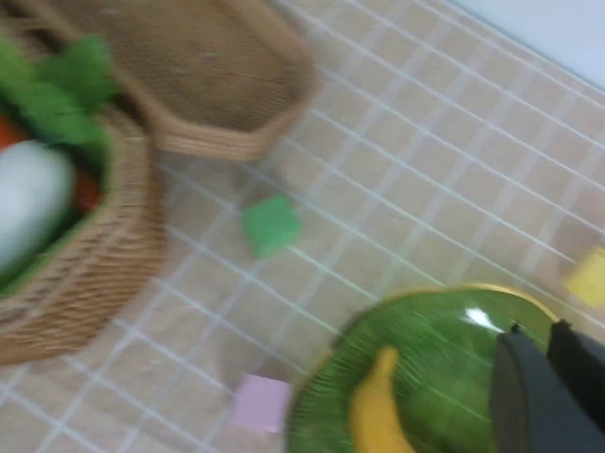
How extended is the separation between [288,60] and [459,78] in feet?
0.56

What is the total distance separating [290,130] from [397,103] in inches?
4.10

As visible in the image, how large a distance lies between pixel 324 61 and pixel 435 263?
21.7 centimetres

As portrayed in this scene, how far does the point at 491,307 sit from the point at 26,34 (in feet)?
1.23

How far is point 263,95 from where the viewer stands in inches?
18.89

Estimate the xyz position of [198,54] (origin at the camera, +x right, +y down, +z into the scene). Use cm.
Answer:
(-8.7, -14.5, 48.6)

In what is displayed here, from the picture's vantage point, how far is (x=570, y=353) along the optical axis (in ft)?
0.32

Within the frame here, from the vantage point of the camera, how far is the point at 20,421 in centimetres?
41.5

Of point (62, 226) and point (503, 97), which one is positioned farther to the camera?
point (503, 97)

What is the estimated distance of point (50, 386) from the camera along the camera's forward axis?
425 mm

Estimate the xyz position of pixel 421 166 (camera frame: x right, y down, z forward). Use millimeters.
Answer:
(107, -54, 509)

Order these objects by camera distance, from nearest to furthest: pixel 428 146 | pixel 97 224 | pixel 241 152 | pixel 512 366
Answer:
pixel 512 366
pixel 97 224
pixel 241 152
pixel 428 146

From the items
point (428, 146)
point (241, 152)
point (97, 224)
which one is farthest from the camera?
point (428, 146)

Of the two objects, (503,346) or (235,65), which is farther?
(235,65)

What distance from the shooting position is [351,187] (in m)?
0.50

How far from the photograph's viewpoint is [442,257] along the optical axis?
478 millimetres

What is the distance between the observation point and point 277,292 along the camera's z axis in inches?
18.14

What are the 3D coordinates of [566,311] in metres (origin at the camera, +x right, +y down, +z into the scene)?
(0.218, 0.070, 0.467)

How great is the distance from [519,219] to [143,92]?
1.067 feet

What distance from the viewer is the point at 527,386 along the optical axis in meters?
0.08

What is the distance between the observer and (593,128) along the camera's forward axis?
1.740ft

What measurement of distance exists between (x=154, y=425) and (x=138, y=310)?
87mm

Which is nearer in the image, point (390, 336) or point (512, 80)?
point (390, 336)
